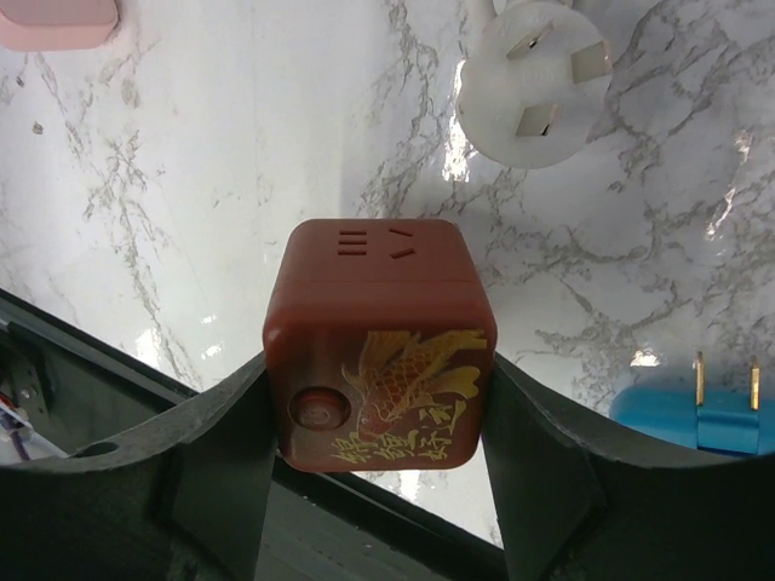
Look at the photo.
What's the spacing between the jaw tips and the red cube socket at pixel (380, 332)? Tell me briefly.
Close to 4.5 cm.

